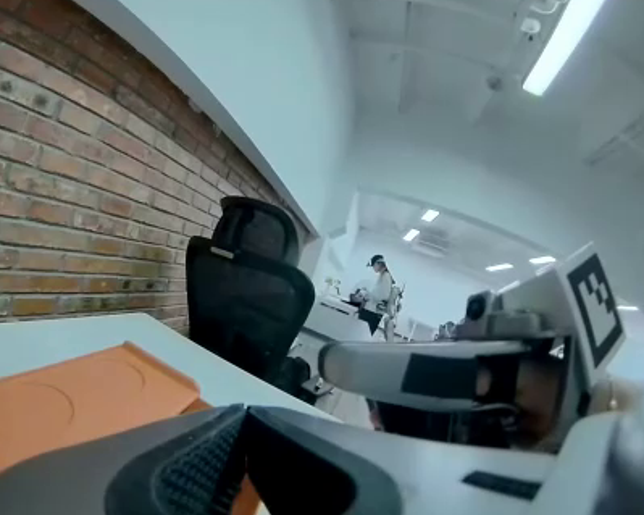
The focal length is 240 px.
Prompt: How far into the scene is the point at 113,107, counting from the camera? In centimetres, please. Answer in JSON.
Response: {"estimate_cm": 43.0}

Prompt: I'd like to know which is nearer the camera: the point at 184,370 or the point at 197,263. Answer in JSON.
Response: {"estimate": "point at 184,370"}

Prompt: Estimate the distance between the camera and the orange lid at 70,404. In centimetres, please. Answer in JSON.
Response: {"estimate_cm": 11.9}

Prompt: How long would a straight line from the orange lid at 70,404 to the point at 334,150 be? In centimetres, please. Answer in JSON.
Response: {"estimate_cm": 248.0}

